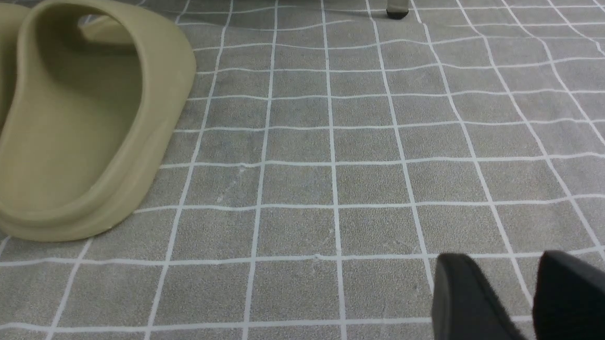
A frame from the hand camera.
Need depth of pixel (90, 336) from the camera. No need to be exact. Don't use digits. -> Nine inches
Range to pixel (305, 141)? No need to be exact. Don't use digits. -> Thirteen inches
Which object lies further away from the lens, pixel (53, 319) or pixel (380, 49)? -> Pixel (380, 49)
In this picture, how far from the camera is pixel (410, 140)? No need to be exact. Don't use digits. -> Thirteen inches
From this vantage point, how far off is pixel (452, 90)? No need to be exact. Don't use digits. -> Fourteen inches
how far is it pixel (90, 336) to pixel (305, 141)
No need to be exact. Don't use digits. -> Seven inches
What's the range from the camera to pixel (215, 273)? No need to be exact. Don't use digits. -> Ten inches
